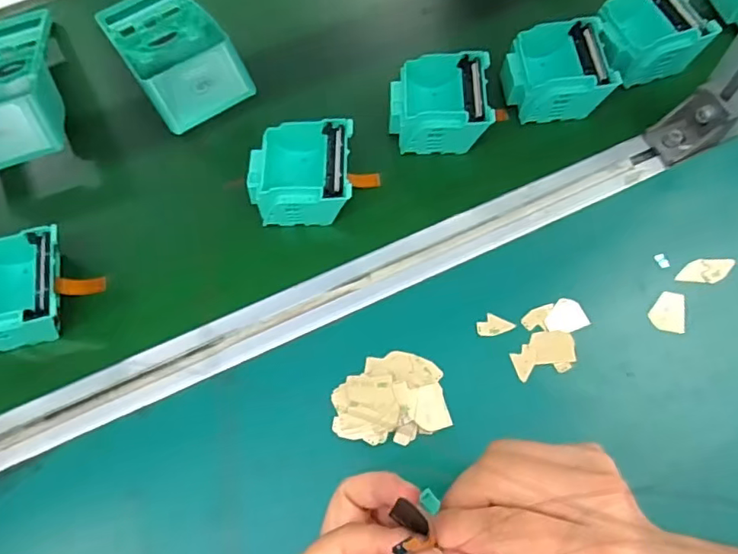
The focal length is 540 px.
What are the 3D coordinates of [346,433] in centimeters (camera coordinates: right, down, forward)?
(-1.4, 10.3, 35.2)

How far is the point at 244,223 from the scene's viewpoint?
42.4cm

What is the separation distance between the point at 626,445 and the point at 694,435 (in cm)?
4.5

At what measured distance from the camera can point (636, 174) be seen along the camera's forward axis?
423 millimetres

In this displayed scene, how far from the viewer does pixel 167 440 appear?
14.01 inches

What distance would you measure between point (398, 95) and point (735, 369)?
31.7cm

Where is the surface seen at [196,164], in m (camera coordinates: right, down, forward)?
(-0.141, -0.092, 0.443)

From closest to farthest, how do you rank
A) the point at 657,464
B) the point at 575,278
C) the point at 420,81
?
1. the point at 657,464
2. the point at 575,278
3. the point at 420,81

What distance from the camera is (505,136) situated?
17.89 inches

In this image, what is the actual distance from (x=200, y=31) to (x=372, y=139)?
18.3cm

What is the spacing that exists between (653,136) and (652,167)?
0.087ft

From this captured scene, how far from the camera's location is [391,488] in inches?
9.50

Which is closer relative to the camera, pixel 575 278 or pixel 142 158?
pixel 575 278

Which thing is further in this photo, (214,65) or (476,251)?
(214,65)

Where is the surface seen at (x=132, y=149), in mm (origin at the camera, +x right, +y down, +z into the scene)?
(-201, -108, 462)

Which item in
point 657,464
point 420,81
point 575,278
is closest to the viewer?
point 657,464

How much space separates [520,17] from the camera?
1.721ft

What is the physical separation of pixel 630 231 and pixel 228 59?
34.5 centimetres

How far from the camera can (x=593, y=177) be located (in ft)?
1.365

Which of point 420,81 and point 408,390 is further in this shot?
point 420,81

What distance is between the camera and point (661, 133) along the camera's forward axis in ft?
1.398

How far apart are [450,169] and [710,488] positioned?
290mm

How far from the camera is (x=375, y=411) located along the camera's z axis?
35.2cm
